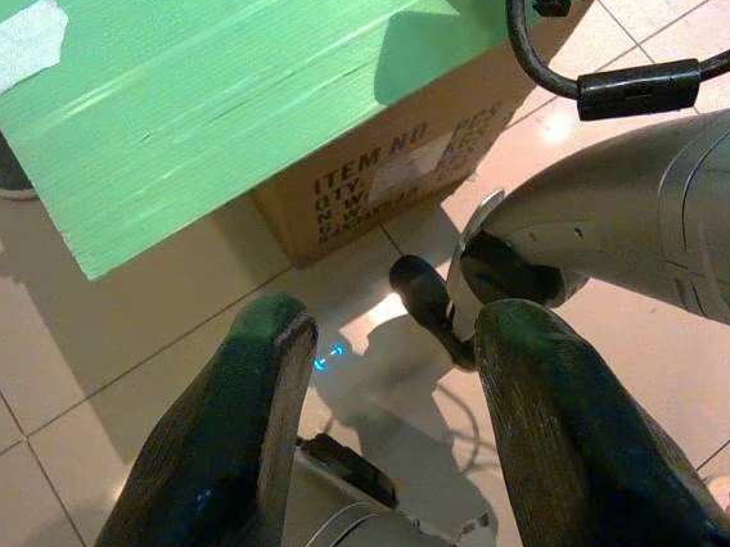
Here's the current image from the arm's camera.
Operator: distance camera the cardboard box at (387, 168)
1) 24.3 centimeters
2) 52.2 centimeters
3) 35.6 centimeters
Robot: 2) 52.2 centimeters
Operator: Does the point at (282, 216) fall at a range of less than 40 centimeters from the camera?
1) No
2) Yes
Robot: 1) No
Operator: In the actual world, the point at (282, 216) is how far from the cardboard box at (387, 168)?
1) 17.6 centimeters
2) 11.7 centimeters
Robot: 2) 11.7 centimeters
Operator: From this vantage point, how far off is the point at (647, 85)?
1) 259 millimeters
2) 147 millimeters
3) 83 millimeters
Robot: 2) 147 millimeters
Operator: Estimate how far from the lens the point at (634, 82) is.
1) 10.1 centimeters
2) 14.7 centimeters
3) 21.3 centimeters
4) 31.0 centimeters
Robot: 2) 14.7 centimeters
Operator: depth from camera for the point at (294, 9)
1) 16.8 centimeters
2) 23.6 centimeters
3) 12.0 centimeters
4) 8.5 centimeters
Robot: 2) 23.6 centimeters
